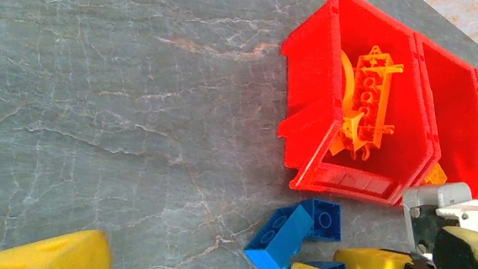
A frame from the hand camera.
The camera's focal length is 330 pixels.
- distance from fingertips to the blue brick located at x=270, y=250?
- 14.8 cm in a straight line.
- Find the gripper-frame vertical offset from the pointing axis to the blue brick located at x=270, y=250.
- It's 10.9 cm down.
